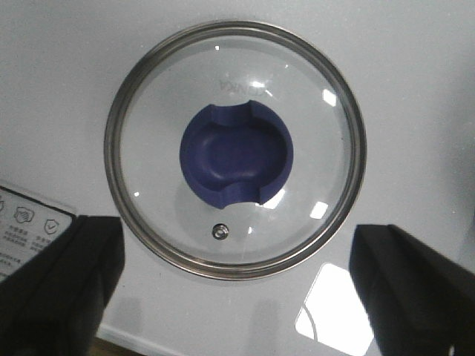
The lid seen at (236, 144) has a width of 17.4 centimetres.
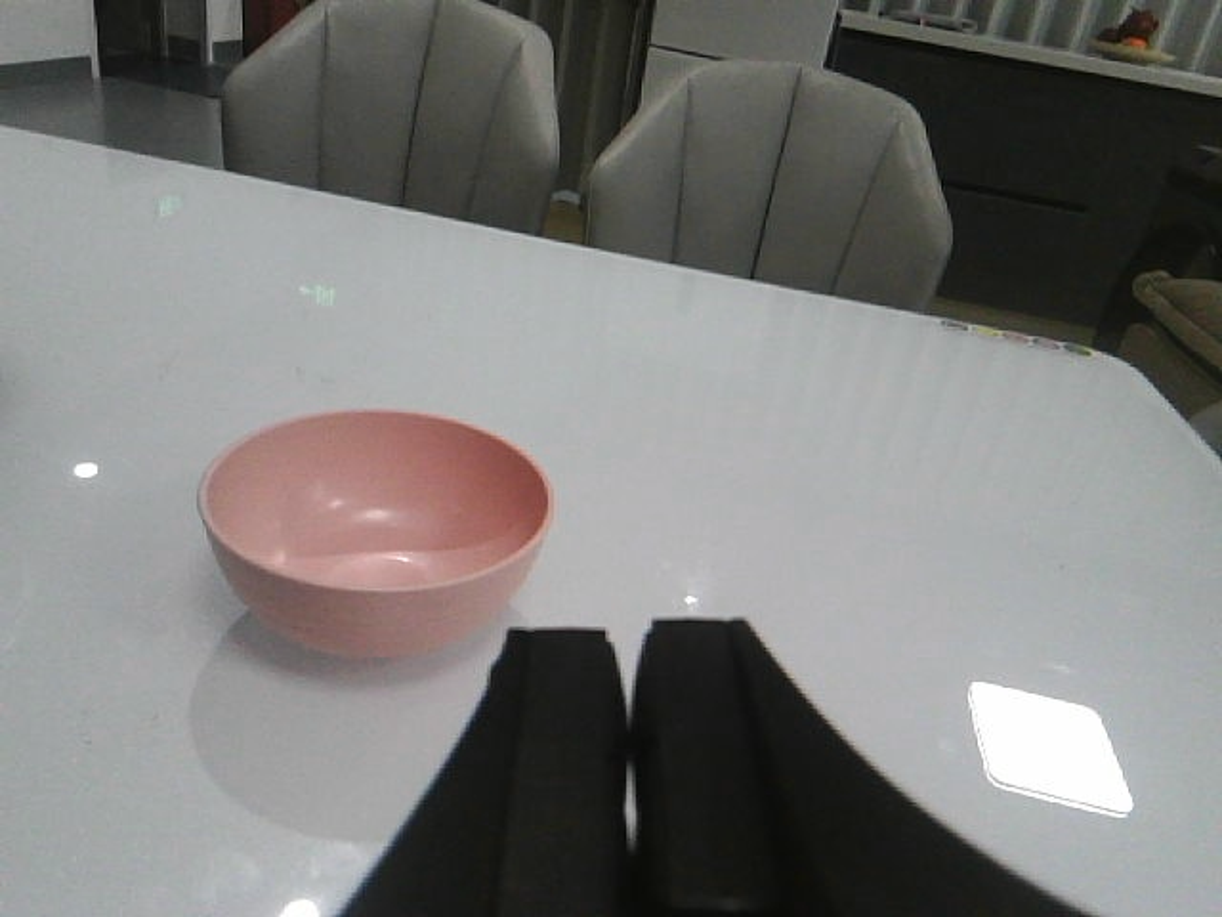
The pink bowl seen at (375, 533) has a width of 12.3 centimetres.
